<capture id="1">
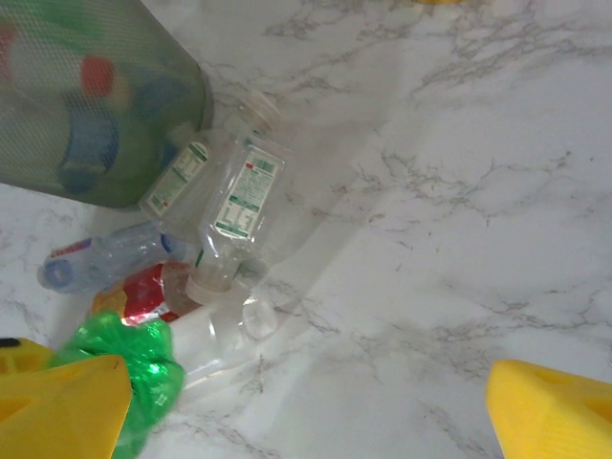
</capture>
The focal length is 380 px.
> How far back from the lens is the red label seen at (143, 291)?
34.4 cm
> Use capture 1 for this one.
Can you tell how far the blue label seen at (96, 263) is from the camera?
39.0 cm
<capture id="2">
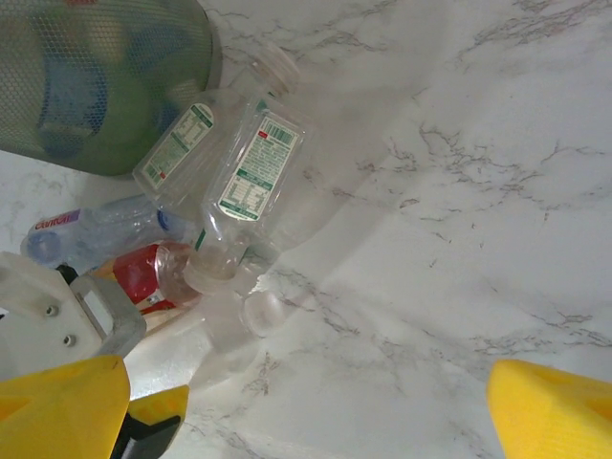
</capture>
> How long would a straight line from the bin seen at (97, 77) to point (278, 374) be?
26.1 cm
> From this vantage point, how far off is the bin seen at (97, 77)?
26.6 cm
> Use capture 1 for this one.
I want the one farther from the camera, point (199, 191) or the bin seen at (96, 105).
Point (199, 191)
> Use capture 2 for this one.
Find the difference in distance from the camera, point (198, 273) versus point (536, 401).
22.7 cm
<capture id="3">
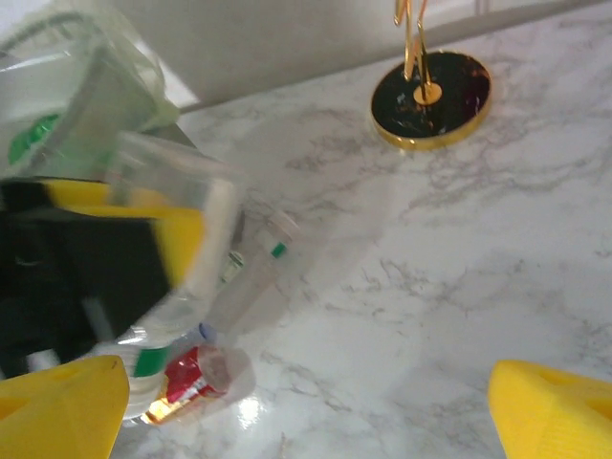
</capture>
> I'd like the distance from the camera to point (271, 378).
43.2 cm
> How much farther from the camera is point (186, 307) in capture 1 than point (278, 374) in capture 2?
4.9 cm
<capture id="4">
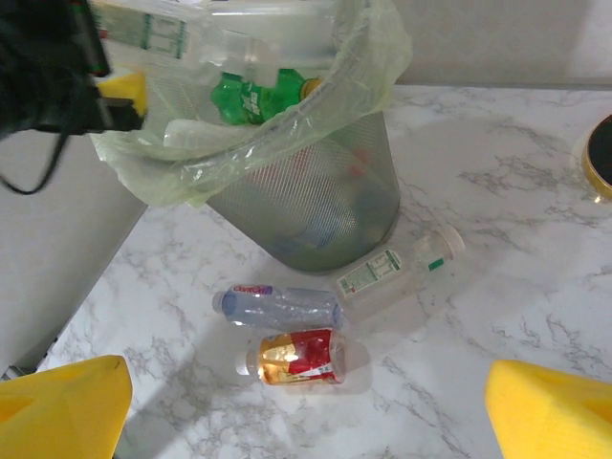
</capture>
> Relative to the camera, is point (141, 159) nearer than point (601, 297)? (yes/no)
Yes
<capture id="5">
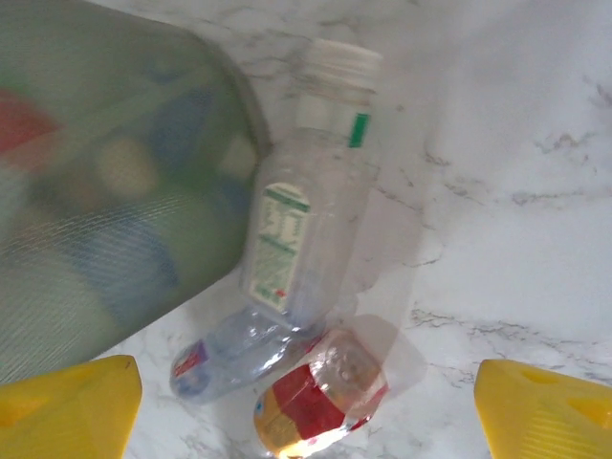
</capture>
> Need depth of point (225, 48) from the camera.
27.0 cm
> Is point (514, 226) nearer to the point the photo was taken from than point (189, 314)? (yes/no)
Yes
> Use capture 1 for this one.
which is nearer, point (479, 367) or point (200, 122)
Point (479, 367)
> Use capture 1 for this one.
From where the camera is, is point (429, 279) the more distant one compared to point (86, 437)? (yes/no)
Yes
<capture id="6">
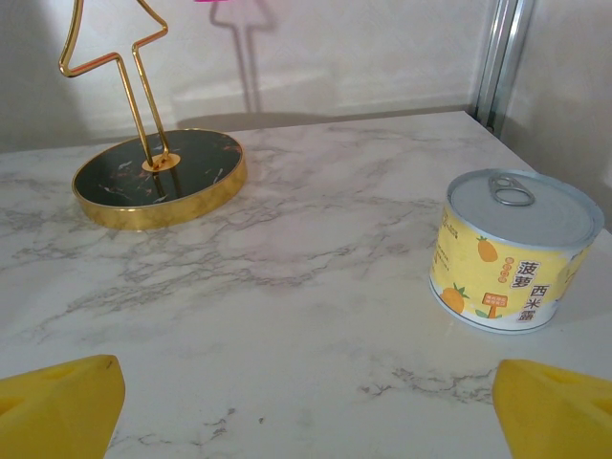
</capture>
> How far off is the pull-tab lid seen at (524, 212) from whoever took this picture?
19.4 cm
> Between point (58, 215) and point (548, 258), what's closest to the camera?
Point (548, 258)
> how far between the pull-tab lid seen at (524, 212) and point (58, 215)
35.6 cm
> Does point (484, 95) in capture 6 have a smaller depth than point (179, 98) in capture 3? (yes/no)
Yes
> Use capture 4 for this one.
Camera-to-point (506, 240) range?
45.4 cm
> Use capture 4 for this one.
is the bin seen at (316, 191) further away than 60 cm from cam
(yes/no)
No
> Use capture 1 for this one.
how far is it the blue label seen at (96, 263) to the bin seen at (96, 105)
16.9 cm
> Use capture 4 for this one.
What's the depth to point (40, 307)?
69.3 cm
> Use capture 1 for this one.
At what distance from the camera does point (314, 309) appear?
34.2 cm
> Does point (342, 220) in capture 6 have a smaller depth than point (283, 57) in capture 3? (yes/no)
Yes
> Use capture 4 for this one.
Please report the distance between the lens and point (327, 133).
29.9 cm
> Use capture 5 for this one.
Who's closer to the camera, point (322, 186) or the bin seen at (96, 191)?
The bin seen at (96, 191)
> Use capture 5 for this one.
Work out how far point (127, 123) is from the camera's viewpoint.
17.7 cm
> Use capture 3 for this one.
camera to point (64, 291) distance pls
14.5 cm
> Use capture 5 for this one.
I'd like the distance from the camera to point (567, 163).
18.3 cm
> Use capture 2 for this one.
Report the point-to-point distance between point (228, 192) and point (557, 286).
22.9 cm
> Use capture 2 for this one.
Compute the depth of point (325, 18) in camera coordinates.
34.0 cm
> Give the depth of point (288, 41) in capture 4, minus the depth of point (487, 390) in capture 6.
19.8 cm
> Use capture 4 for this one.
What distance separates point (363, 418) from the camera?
41.8 cm
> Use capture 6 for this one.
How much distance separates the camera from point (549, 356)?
19.5 cm
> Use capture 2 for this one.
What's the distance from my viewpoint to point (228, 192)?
26.6 cm
